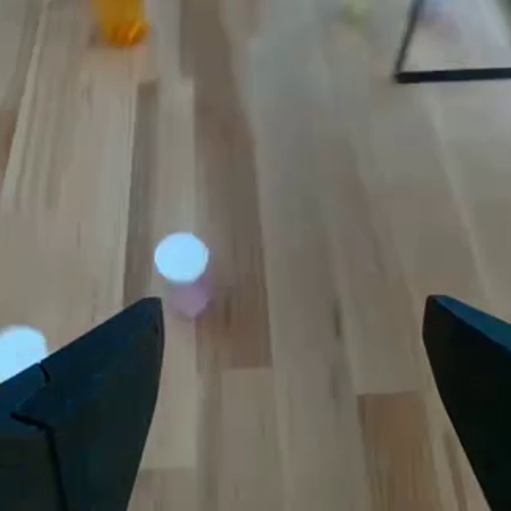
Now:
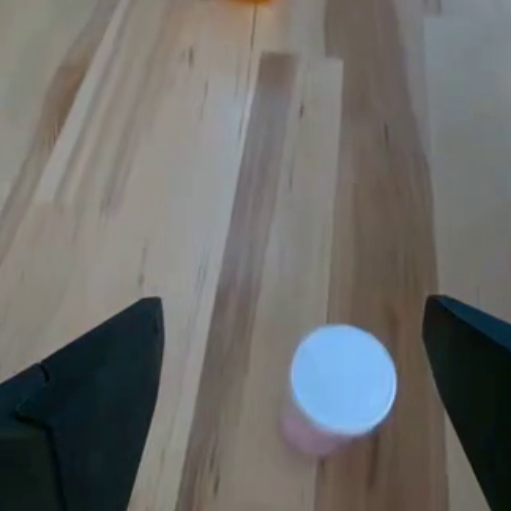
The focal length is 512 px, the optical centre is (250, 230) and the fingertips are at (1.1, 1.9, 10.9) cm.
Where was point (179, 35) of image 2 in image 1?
[78, 78]
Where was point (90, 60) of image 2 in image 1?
[19, 104]
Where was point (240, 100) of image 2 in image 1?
[127, 121]
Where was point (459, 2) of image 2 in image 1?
[271, 22]
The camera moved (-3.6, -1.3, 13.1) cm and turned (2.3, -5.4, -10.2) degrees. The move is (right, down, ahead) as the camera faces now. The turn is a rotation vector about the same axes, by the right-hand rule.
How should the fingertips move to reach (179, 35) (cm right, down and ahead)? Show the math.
Same point in image 1: (78, 78)
Lens distortion: small
With the camera's turn undone = (78, 78) rotated by (-2.3, 5.4, 10.2) degrees = (158, 81)
Parallax in y = 81 - 35 = 46 px
Pixels from centre = 81 - 230 = -149 px
Depth = (focal length * move down - pixels from centre * move ahead) / parallax = (512 * (-1.3) - (-149) * 13.1) / 46 = (-665.6 - (-1951.9)) / 46 = 1286.3 / 46 = 28.0 cm
Right of the camera = (x - centre x) * depth / focal length = (179 - 250) * 28.0 / 512 = -3.9 cm
Down from the camera = (y - centre y) * depth / focal length = (35 - 230) * 28.0 / 512 = -10.7 cm
Offset = (right, down, depth) - fingertips = (-3.9, -10.7, 28.0) - (1.1, 1.9, 10.9) = (-5.0, -12.6, 17.1) cm
Between the fingers? no
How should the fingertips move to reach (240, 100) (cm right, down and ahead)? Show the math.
Same point in image 1: (127, 121)
Lens distortion: small
With the camera's turn undone = (127, 121) rotated by (-2.3, 5.4, 10.2) degrees = (196, 129)
Parallax in x = 196 - 240 = -44 px
Pixels from centre = 196 - 250 = -54 px
Depth = (focal length * move right - pixels from centre * move ahead) / parallax = (512 * (-3.6) - (-54) * 13.1) / (-44) = (-1843.2 - (-707.4)) / (-44) = -1135.8 / (-44) = 25.8 cm
Right of the camera = (x - centre x) * depth / focal length = (240 - 250) * 25.8 / 512 = -0.5 cm
Down from the camera = (y - centre y) * depth / focal length = (100 - 230) * 25.8 / 512 = -6.6 cm
Offset = (right, down, depth) - fingertips = (-0.5, -6.6, 25.8) - (1.1, 1.9, 10.9) = (-1.6, -8.5, 14.9) cm
Between the fingers? no
